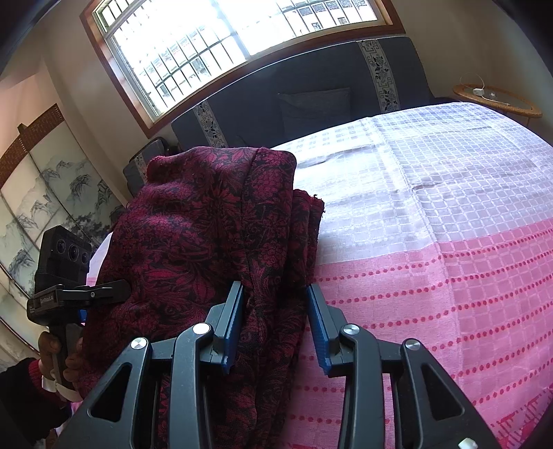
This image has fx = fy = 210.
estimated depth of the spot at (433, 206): 16 centimeters.
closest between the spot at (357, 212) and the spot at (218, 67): The spot at (357, 212).
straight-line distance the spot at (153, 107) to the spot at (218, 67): 67 centimeters.
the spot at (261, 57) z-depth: 95 centimeters.
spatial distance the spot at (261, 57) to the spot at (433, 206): 132 centimeters.
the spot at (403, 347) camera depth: 6 centimeters.
